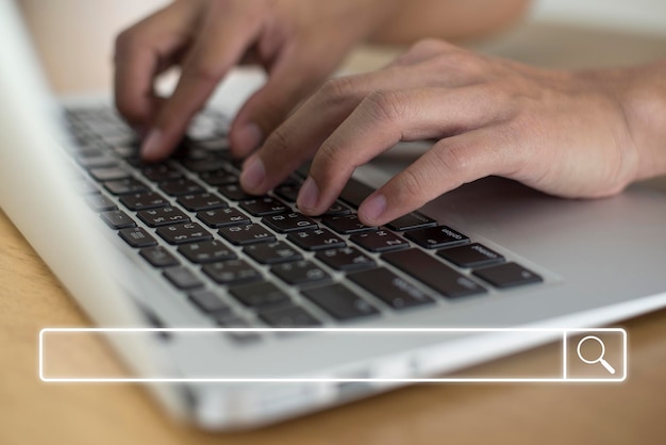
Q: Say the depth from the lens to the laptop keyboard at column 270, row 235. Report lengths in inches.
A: ~16.3 inches.
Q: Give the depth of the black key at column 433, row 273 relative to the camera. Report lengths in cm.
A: ~38.1 centimeters.
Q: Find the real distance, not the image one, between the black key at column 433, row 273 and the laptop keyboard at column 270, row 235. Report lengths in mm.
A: ~64 millimeters.
